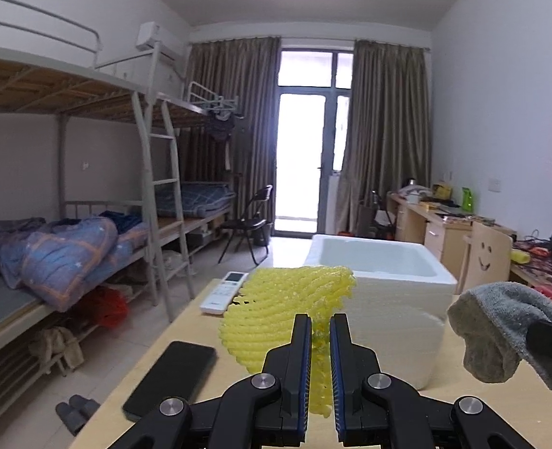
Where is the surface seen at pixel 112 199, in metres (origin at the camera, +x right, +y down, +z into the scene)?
(-1.733, -0.282, 2.800)

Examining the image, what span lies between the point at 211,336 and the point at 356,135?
348.7 centimetres

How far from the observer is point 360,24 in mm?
3291

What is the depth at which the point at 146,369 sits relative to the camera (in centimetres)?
35.1

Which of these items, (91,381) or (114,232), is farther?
(114,232)

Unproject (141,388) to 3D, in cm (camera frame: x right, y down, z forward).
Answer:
(-17.7, 19.7, 30.6)

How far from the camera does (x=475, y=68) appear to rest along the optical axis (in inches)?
79.44

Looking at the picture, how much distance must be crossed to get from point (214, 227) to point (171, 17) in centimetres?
290.3

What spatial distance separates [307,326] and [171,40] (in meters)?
4.070

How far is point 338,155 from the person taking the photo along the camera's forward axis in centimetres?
376.5

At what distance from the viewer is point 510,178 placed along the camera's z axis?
159.4cm

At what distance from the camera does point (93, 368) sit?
123.7cm

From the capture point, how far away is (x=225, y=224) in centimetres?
333.1

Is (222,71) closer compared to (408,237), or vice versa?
(408,237)

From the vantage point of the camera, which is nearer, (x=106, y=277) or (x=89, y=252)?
(x=89, y=252)

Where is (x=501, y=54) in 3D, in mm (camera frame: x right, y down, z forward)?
(1671, -1388, 1535)

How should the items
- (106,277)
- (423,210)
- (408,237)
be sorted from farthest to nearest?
(408,237)
(423,210)
(106,277)

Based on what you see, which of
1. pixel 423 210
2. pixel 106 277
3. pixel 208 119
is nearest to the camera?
pixel 106 277

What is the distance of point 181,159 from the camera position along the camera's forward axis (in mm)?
3988

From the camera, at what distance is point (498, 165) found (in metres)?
1.757

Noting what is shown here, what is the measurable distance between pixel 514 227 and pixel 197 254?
116.07 inches

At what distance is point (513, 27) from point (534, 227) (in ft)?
4.975

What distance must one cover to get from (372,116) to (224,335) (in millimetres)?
3775
